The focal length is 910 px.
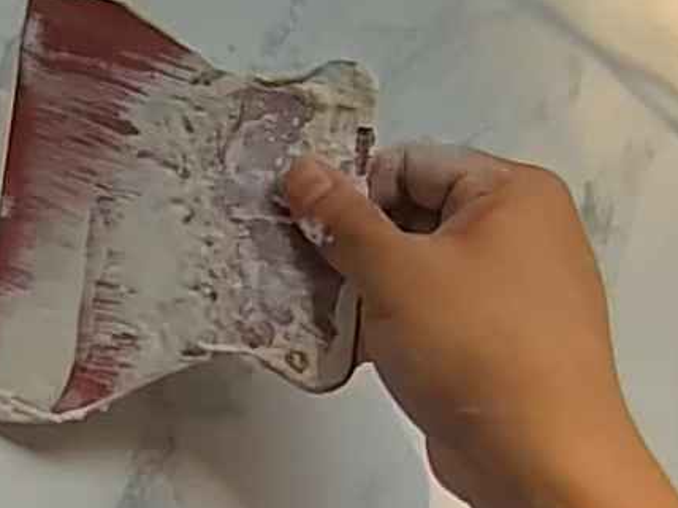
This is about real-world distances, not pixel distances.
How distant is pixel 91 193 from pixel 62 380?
0.053 metres

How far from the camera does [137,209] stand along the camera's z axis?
260mm

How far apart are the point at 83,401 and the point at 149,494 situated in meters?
0.045

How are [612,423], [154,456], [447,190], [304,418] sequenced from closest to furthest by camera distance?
[612,423] → [447,190] → [154,456] → [304,418]

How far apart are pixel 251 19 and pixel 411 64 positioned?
76 millimetres

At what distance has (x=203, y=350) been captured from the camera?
257 mm

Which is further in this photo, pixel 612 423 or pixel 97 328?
pixel 97 328

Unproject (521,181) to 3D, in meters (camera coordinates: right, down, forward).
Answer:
(0.048, -0.019, 0.240)

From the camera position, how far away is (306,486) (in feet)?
1.042

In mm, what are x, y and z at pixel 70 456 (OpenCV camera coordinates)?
(-78, 59, 266)

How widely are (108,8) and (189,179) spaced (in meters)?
0.057

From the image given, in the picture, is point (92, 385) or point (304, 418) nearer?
point (92, 385)

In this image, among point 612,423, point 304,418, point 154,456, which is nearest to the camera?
point 612,423

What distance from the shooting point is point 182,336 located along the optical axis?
0.842 feet

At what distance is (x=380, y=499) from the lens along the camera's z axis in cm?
33.8

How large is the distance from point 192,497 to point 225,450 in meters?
0.018

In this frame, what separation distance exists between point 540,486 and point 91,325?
12.9cm

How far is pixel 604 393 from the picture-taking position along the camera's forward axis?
8.26 inches

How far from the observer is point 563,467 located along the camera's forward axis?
0.198 m

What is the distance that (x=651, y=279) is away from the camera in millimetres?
460

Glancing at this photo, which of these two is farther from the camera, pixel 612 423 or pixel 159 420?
pixel 159 420

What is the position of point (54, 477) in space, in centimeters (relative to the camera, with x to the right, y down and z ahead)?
(-8.1, 6.4, 26.3)

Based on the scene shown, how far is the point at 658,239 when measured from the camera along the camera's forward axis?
464 millimetres
